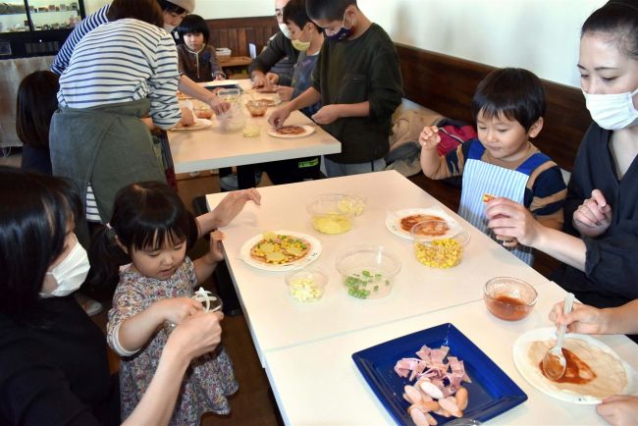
Q: Across, is the glass bowl at (368, 270) bigger than 0.095 m? Reply YES or NO.
A: YES
Q: Which spans more at its longest, the topped pizza at (280, 248) or the white plate at (284, 266)?
A: white plate
Q: Quick one: depth of the white face mask at (70, 272) in metres? Digits only.
A: 1.36
Q: What's the range from the camera to the topped pizza at (280, 248) in metres? Digits only.
A: 1.64
